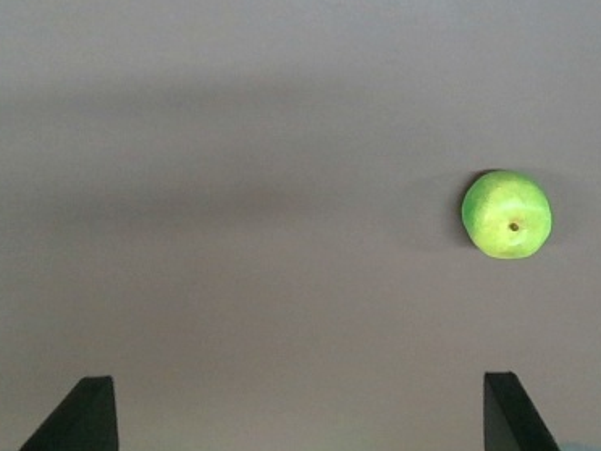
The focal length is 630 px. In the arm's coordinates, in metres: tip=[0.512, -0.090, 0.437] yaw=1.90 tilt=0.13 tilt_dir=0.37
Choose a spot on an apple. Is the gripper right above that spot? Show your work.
Apple: at (508, 219)
Where the gripper would land: (322, 105)
Offset right in the image ~ 0.168 m
Offset up in the image ~ -0.095 m
Image right, in the arm's axes = (cos(yaw), sin(yaw)) = (cos(1.90), sin(1.90)) = (-0.323, 0.946)
Image up, in the arm's axes = (-sin(yaw), cos(yaw)) = (-0.946, -0.323)
Move = offset right * image right + offset up * image up = 0.168 * (-0.323, 0.946) + (-0.095) * (-0.946, -0.323) = (0.036, 0.190) m
Goal = tip + move = (0.512, -0.090) + (0.036, 0.190) = (0.548, 0.100) m
Distance to move = sqrt(0.036**2 + 0.190**2) = 0.193 m
Lined up (within 0.02 m)? 0.193 >= 0.02, so no
